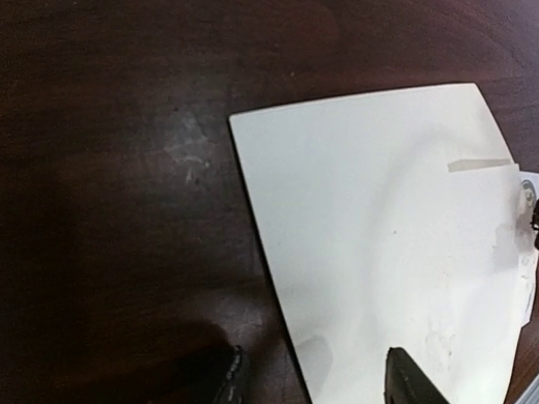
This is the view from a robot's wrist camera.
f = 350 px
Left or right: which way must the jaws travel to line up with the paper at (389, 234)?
Right

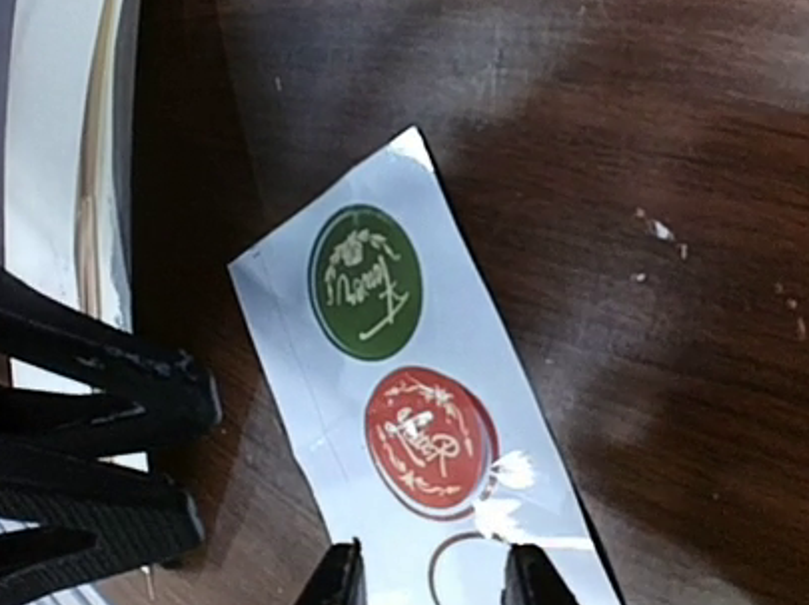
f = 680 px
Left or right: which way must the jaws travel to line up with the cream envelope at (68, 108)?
Left

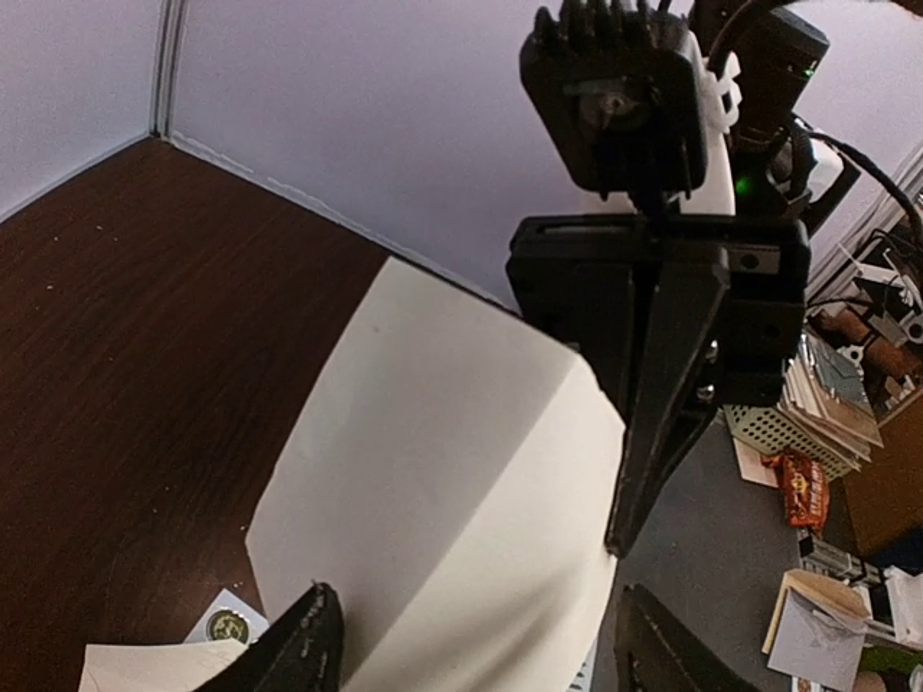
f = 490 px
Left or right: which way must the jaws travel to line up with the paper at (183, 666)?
Left

